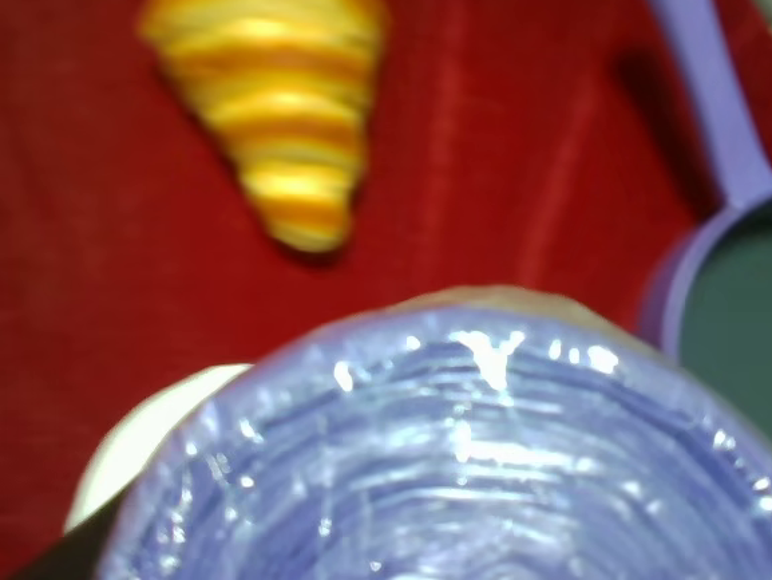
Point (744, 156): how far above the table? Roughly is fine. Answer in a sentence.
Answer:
Relative to the table, the height of point (744, 156) is 4 cm.
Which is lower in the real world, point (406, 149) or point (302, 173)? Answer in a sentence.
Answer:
The one that's lower is point (406, 149).
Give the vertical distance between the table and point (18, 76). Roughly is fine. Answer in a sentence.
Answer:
Point (18, 76) is 0 cm above the table.
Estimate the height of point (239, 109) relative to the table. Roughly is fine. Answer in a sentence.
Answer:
Point (239, 109) is 3 cm above the table.
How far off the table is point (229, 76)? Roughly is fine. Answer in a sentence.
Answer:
Relative to the table, the height of point (229, 76) is 3 cm.
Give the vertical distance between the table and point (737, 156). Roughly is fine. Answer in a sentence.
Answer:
Measured up from the table, point (737, 156) is at 4 cm.
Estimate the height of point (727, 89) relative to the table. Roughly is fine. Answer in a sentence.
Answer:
Point (727, 89) is 4 cm above the table.
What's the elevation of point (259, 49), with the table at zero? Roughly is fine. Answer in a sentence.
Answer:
Measured up from the table, point (259, 49) is at 4 cm.
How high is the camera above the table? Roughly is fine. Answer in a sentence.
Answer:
The camera is 32 cm above the table.
